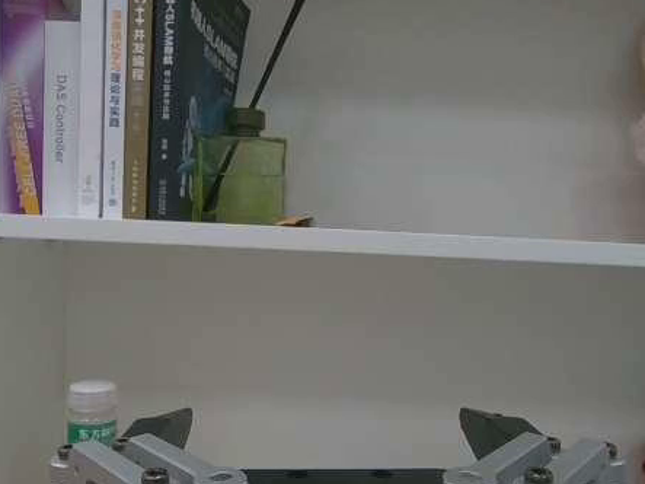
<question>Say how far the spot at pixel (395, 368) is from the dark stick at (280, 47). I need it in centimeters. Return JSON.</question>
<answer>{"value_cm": 39.0}</answer>
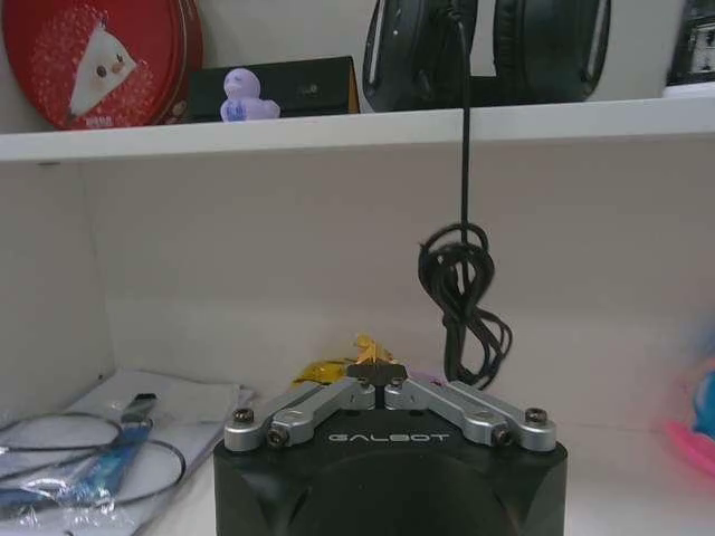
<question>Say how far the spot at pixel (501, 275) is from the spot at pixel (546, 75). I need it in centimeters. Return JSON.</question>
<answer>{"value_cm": 27.9}</answer>
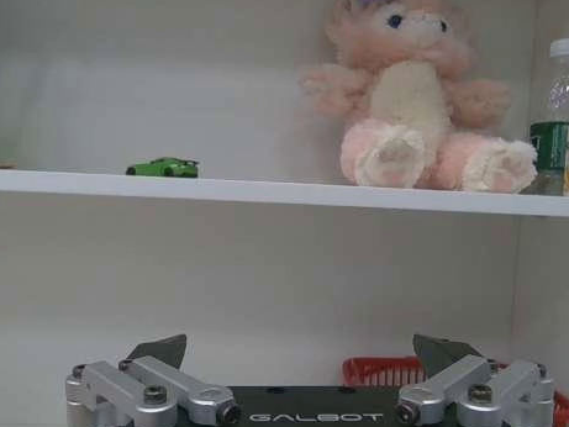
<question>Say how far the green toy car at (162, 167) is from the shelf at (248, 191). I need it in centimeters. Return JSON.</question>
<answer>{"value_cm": 12.5}</answer>
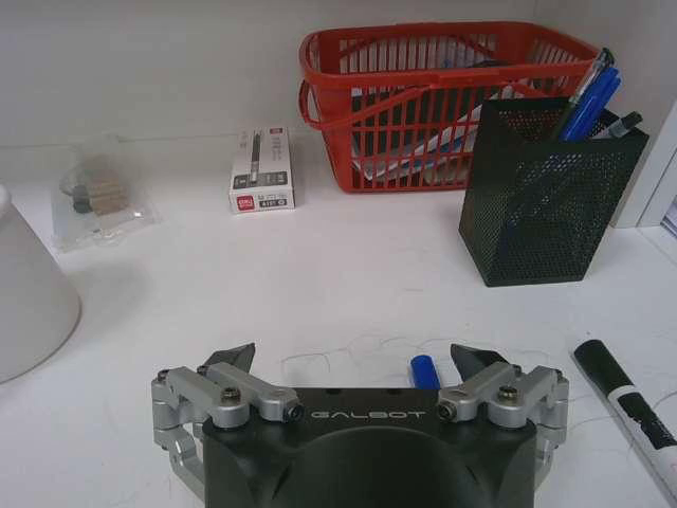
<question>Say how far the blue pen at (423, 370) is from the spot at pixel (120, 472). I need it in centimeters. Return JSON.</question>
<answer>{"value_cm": 16.4}</answer>
